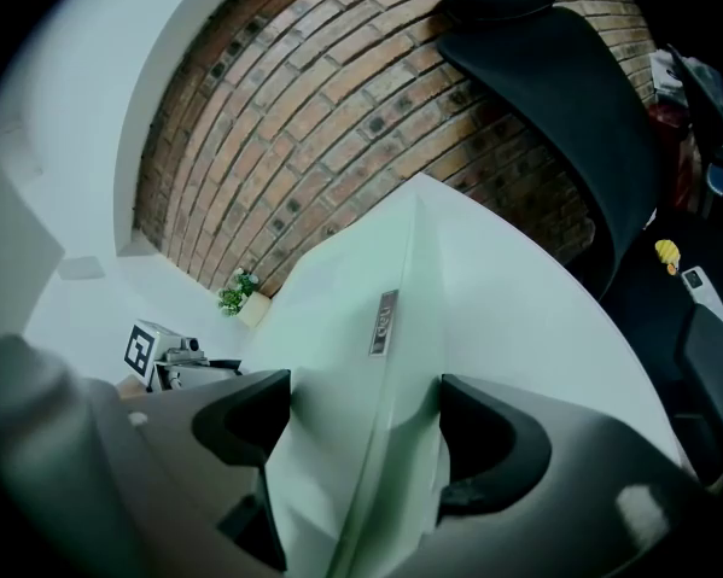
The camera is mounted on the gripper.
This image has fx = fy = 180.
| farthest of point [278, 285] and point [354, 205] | Point [278, 285]. |
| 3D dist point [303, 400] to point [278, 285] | 62.7 cm. |
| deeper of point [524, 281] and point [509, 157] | Point [509, 157]. |
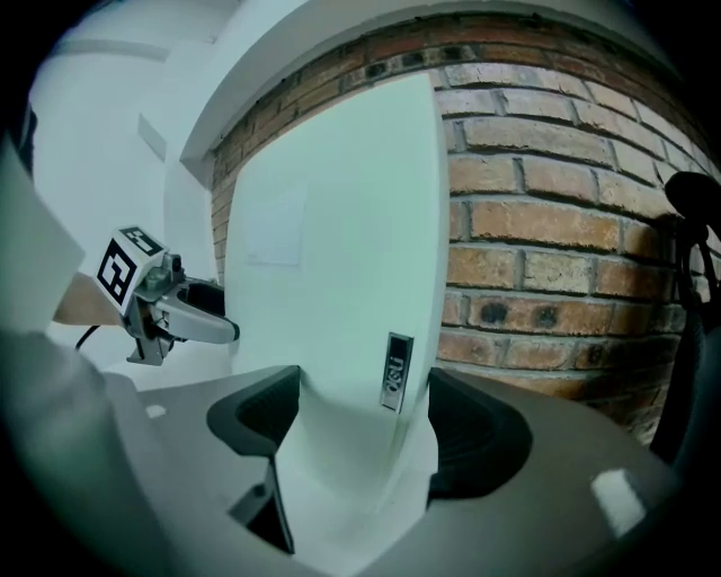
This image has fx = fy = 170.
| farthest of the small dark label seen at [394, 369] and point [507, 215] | Point [507, 215]. |
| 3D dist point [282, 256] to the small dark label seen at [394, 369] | 9.0 cm. |
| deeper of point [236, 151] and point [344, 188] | Point [236, 151]. |
